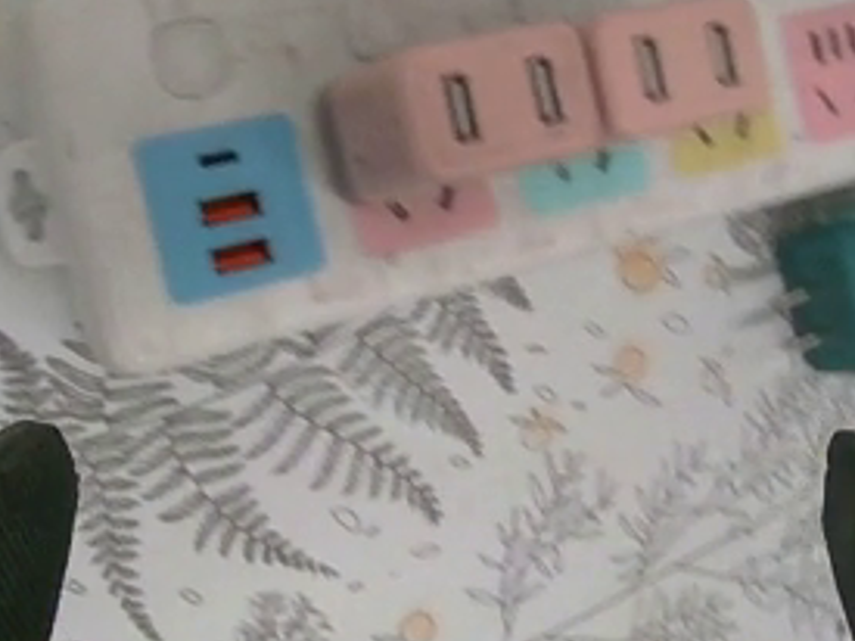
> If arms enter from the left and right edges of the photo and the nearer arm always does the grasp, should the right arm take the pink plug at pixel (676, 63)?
Yes.
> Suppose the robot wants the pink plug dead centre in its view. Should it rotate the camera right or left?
Right.
